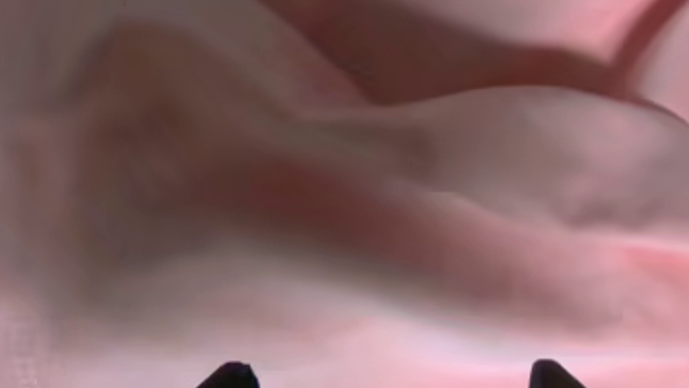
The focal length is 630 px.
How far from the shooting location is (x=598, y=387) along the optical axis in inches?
6.61

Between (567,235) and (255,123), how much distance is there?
73 mm

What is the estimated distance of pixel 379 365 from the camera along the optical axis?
0.490 ft

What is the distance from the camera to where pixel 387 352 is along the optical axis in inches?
5.77

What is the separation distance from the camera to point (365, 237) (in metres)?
0.13

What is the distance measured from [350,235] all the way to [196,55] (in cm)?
4.7

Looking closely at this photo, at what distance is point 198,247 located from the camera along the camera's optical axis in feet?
0.41

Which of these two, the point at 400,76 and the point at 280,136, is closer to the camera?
the point at 280,136

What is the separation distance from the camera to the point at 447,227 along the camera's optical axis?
13.5cm

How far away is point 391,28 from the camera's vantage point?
0.15 meters

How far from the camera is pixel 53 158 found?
0.392 feet

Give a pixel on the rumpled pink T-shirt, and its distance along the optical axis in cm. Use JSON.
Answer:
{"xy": [394, 169], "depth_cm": 13.1}

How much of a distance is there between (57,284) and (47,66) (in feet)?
0.14

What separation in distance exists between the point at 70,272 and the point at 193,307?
2.4cm

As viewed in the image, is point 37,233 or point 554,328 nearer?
point 37,233

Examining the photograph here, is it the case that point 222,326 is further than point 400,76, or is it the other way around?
point 400,76

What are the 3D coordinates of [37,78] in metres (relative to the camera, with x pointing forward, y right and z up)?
(0.115, -0.055, 0.021)

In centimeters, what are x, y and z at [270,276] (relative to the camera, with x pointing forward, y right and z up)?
(13.1, -1.5, -1.7)
